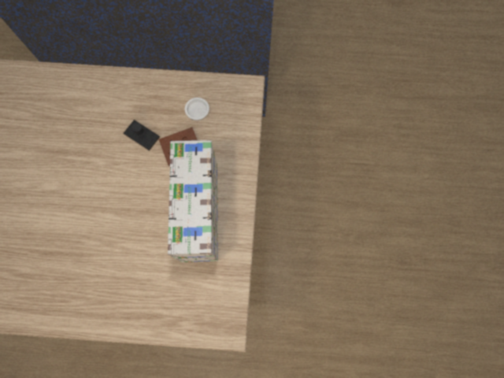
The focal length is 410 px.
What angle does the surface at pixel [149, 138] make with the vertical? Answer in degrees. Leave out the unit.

90

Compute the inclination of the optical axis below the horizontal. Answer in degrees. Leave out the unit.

75

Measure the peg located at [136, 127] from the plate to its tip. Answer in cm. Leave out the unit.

1.9

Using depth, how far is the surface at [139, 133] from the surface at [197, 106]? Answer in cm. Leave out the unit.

13.7

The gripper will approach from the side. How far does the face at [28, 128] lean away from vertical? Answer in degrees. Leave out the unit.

90

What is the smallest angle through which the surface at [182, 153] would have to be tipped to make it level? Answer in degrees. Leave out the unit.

0

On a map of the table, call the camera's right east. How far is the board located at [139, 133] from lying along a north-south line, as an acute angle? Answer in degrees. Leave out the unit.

57

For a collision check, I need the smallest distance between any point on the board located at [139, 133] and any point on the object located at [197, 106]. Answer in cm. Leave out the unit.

7.4

